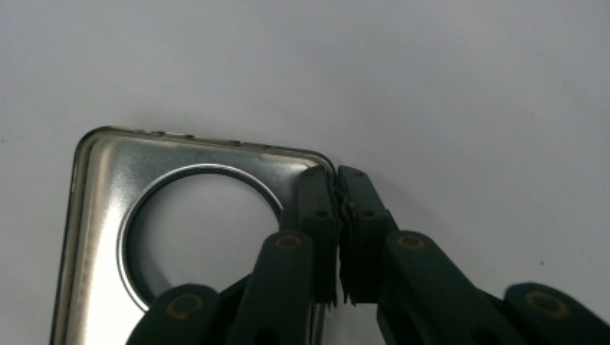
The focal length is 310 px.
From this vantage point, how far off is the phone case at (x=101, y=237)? approx. 9.4 centimetres
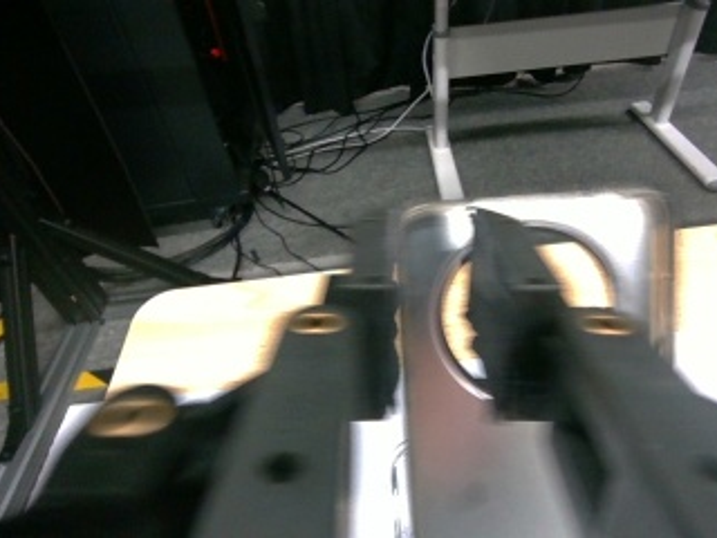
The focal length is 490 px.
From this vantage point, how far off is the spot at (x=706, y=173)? approx. 129.9 centimetres
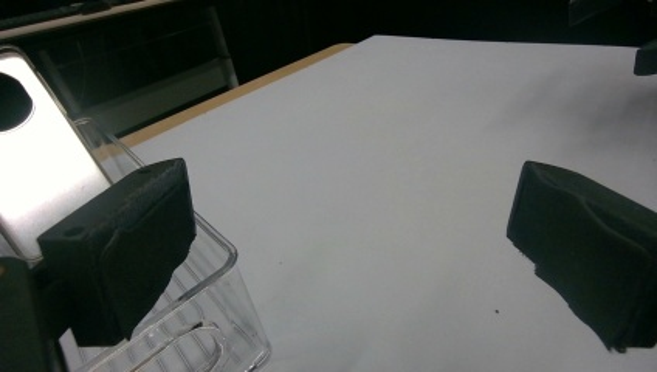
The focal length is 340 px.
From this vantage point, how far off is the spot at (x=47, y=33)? approx. 84.5 centimetres
